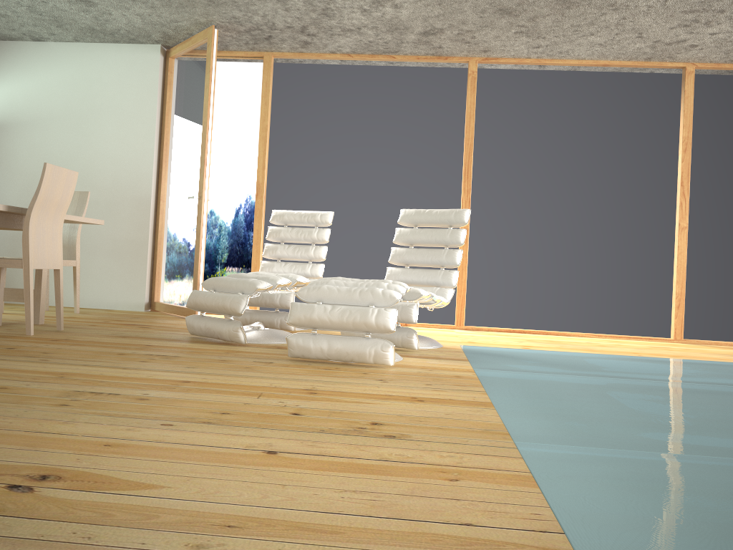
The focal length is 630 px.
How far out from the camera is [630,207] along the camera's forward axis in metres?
5.58

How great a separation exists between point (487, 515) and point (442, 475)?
0.82 ft

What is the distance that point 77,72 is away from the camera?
19.3 feet

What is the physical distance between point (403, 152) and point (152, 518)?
15.9 ft

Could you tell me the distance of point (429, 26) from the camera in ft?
16.6

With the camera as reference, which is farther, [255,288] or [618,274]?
[618,274]

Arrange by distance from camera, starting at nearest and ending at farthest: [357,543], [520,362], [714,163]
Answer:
1. [357,543]
2. [520,362]
3. [714,163]

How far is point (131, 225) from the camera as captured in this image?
5.80 metres

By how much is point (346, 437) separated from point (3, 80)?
5.71 meters

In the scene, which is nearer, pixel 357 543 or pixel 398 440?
pixel 357 543

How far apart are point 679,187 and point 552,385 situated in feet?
11.3

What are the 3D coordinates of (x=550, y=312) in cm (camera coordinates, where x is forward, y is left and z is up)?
(561, -163, -50)

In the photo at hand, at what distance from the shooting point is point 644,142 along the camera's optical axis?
18.3ft

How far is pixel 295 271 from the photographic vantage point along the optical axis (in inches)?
206

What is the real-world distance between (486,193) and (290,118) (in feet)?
6.28

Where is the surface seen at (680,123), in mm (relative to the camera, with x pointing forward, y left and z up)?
(5565, -2753, 1161)

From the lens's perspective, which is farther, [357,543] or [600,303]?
[600,303]

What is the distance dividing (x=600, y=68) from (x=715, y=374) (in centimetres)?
310

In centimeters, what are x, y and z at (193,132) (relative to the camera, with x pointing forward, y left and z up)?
(542, 148, 106)

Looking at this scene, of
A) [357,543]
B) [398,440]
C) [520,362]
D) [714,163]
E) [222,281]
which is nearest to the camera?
[357,543]

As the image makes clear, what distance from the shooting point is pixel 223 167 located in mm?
29679

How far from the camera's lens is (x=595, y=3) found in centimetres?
447

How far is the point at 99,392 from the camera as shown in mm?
2276
